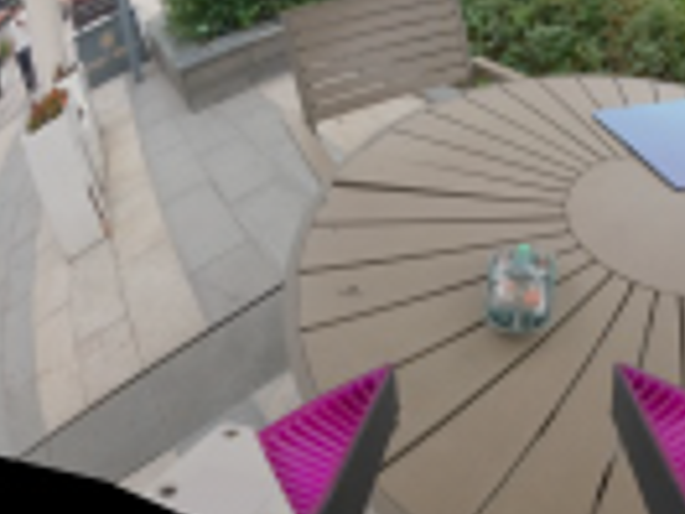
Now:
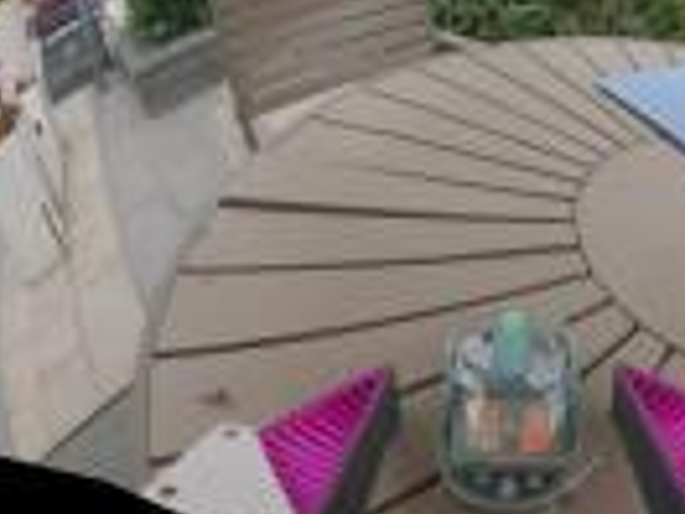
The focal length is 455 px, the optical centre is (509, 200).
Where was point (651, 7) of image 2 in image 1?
[664, 35]
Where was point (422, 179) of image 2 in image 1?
[471, 175]
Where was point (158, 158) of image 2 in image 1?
[201, 149]
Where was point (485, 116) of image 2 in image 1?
[512, 136]
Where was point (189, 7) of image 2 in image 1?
[231, 9]
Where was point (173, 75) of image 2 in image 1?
[216, 72]
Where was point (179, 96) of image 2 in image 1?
[220, 92]
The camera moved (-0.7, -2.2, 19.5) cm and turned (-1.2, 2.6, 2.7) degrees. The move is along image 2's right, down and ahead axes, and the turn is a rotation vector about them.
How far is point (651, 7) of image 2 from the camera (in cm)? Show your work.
Same point in image 1: (664, 35)
Lens distortion: too large to triangulate
Estimated depth ~ 172.6 cm
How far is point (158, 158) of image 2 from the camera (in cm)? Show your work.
Same point in image 1: (201, 149)
Lens distortion: too large to triangulate
Estimated depth ~ 177.6 cm
